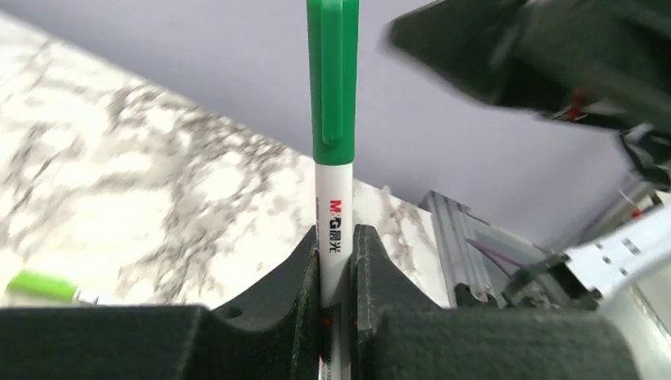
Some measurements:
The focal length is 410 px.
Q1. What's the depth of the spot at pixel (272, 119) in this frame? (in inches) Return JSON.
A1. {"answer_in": 26.0}

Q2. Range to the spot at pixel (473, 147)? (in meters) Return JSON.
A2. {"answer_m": 0.677}

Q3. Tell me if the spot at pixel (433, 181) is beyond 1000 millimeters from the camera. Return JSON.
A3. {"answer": false}

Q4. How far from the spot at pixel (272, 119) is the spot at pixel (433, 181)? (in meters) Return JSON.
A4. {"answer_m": 0.297}

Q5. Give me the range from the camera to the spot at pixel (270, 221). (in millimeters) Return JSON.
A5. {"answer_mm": 497}

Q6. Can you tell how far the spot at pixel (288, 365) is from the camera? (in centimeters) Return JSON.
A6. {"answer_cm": 7.2}

